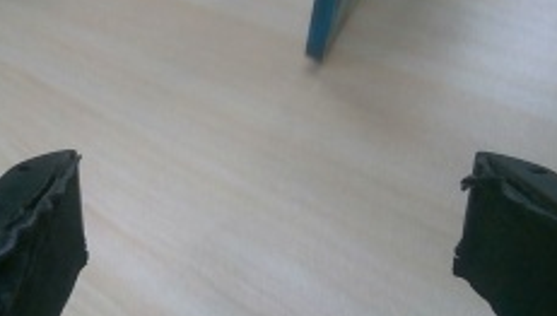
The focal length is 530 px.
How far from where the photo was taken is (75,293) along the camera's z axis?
161 mm

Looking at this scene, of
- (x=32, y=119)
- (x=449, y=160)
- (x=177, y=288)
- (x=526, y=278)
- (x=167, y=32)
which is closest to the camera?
(x=526, y=278)

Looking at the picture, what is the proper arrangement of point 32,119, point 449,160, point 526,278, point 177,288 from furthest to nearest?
point 32,119
point 449,160
point 177,288
point 526,278

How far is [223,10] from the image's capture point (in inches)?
10.08

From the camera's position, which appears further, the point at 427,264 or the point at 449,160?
the point at 449,160

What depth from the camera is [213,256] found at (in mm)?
169

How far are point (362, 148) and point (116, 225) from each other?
0.09 meters

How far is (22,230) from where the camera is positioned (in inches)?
2.63

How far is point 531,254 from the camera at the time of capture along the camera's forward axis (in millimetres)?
83

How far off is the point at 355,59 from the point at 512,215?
14.9 cm

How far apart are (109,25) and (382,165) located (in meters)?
0.15

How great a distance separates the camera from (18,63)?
0.784ft

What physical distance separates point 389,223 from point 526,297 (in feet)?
0.29

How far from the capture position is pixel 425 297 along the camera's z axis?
158 mm

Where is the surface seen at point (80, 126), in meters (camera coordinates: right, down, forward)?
(-0.082, -0.013, 0.210)

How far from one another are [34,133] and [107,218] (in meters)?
0.06

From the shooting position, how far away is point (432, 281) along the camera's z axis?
161 millimetres

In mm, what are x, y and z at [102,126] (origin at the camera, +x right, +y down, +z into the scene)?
(-73, -13, 209)

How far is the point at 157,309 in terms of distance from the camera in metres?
0.16

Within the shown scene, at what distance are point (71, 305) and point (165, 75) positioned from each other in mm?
109

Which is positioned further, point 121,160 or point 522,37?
point 522,37

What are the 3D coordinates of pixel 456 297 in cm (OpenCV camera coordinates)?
(5.0, 4.0, 15.8)

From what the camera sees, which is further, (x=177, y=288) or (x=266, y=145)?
(x=266, y=145)
